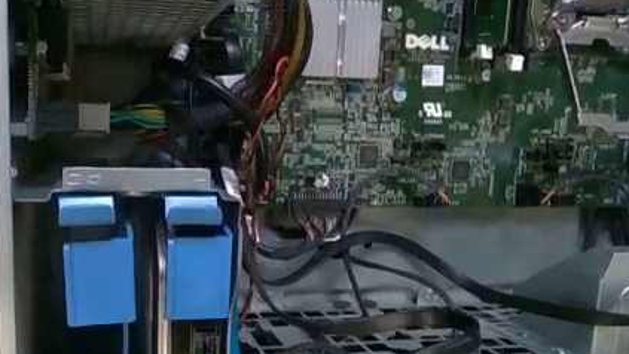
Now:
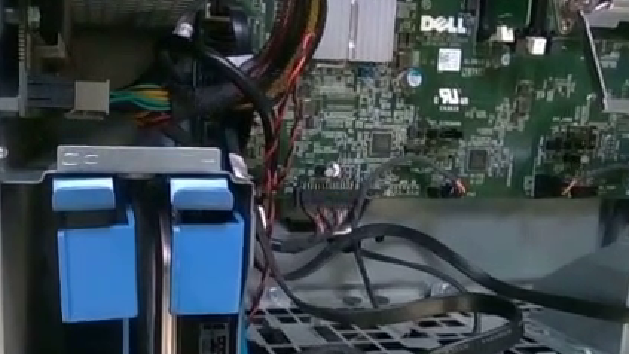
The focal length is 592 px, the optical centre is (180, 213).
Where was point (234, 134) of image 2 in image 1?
[226, 149]
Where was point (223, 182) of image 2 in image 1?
[213, 199]
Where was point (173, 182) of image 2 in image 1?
[167, 199]
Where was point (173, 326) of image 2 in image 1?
[168, 330]
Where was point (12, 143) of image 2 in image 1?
[21, 161]
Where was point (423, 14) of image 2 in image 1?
[407, 32]
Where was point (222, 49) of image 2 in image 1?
[215, 70]
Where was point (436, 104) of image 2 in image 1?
[420, 118]
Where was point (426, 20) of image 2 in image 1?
[410, 38]
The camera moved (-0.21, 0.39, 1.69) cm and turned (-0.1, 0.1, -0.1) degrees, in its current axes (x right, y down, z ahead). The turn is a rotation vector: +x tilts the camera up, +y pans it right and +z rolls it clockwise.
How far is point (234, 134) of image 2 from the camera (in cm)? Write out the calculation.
Match in image 1: (226, 149)
Lens distortion: small
Corrected for the turn = (226, 149) rotated by (0.1, -0.1, 0.1) degrees = (225, 148)
Parallax in y = 148 − 134 = 14 px
Pixels from centre = 148 − 213 = -65 px
Depth = (focal length × move down − pixels from centre × move ahead) / parallax = (592 × 0.39 − (-65) × 1.69) / 14 = (230.88 − (-109.85)) / 14 = 340.73 / 14 = 24.3 cm
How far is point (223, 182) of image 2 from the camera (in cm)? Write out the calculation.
Match in image 1: (213, 199)
Lens distortion: small
Corrected for the turn = (213, 199) rotated by (0.1, -0.1, 0.1) degrees = (212, 198)
Parallax in y = 198 − 182 = 16 px
Pixels from centre = 198 − 213 = -15 px
Depth = (focal length × move down − pixels from centre × move ahead) / parallax = (592 × 0.39 − (-15) × 1.69) / 16 = (230.88 − (-25.35)) / 16 = 256.23 / 16 = 16.0 cm
